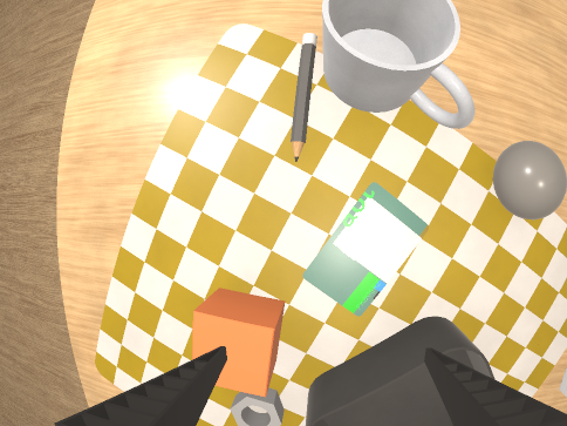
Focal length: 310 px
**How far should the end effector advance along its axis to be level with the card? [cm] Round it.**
8 cm.

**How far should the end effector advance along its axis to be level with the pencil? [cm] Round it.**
7 cm.

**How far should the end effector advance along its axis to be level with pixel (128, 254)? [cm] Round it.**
8 cm.

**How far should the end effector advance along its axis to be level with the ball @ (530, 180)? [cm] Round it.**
3 cm.

